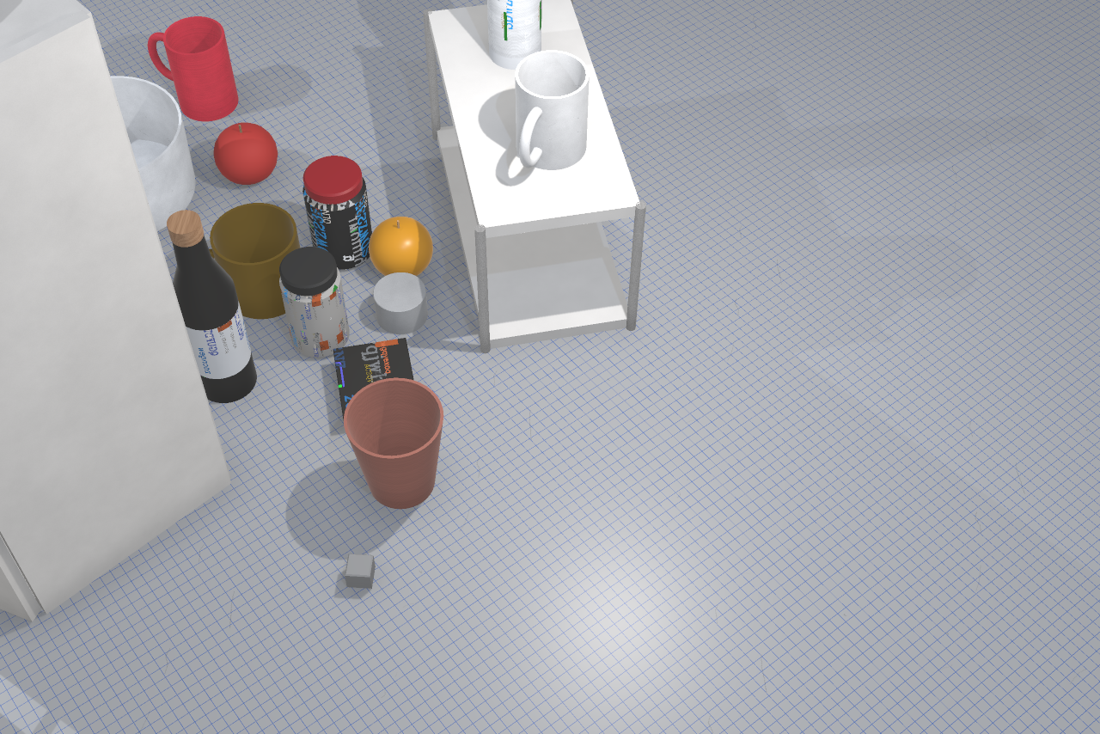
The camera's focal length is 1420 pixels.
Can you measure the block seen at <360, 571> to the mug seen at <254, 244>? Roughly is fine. They're about 43cm apart.
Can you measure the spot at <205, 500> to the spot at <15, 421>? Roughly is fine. They're about 28cm apart.
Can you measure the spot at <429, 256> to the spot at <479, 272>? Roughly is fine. They're about 15cm apart.
